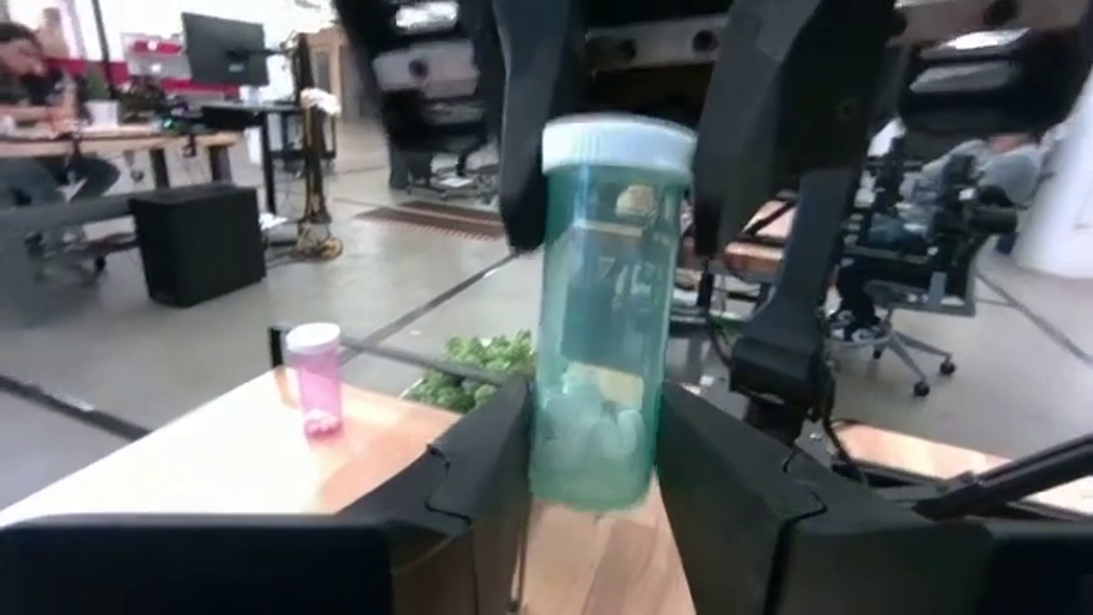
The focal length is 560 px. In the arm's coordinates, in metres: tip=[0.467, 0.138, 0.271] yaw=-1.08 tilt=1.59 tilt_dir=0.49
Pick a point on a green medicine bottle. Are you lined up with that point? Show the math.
Green medicine bottle: pixel (617, 156)
Going straight down, the gripper lands at: (601, 408)
Error right in the picture: about -0.002 m
Error up in the picture: about -0.001 m
Picture right, in the arm's axes = (cos(yaw), sin(yaw)) = (cos(-1.08), sin(-1.08)) = (0.471, -0.882)
Picture up, in the arm's axes = (-sin(yaw), cos(yaw)) = (0.882, 0.471)
Move = error right * picture right + error up * picture up = -0.002 * (0.471, -0.882) + (-0.001) * (0.882, 0.471) = (-0.002, 0.001) m
Goal = tip + move = (0.467, 0.138) + (-0.002, 0.001) = (0.465, 0.139) m
Distance to move = sqrt((-0.002)^2 + 0.001^2) = 0.002 m
Lined up (within 0.02 m)? 0.002 < 0.02, so yes
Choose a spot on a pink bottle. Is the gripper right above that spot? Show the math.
Pink bottle: pixel (313, 340)
Going straight down, the gripper lands at: (601, 408)
Error right in the picture: about -0.140 m
Error up in the picture: about 0.190 m
Picture right, in the arm's axes = (cos(yaw), sin(yaw)) = (cos(-1.08), sin(-1.08)) = (0.471, -0.882)
Picture up, in the arm's axes = (-sin(yaw), cos(yaw)) = (0.882, 0.471)
Move = error right * picture right + error up * picture up = -0.140 * (0.471, -0.882) + 0.190 * (0.882, 0.471) = (0.102, 0.213) m
Goal = tip + move = (0.467, 0.138) + (0.102, 0.213) = (0.569, 0.351) m
Distance to move = sqrt(0.102^2 + 0.213^2) = 0.236 m
Lined up (within 0.02 m)? 0.236 >= 0.02, so no
